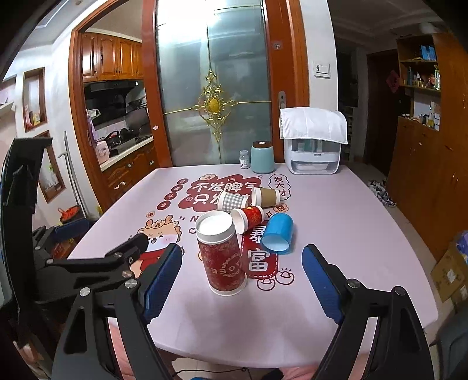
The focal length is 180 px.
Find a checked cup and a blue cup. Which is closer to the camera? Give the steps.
Checked cup: at (232, 202), depth ≈ 55.8 cm
Blue cup: at (278, 232), depth ≈ 41.5 cm
Comparison: 41.5 < 55.8
Answer: blue cup
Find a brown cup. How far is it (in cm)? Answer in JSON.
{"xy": [266, 197], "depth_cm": 57.6}
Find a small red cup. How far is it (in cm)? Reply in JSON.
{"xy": [249, 218], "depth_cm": 48.6}
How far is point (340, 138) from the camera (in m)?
0.67
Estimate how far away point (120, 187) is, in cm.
152.9
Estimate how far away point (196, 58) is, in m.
0.72
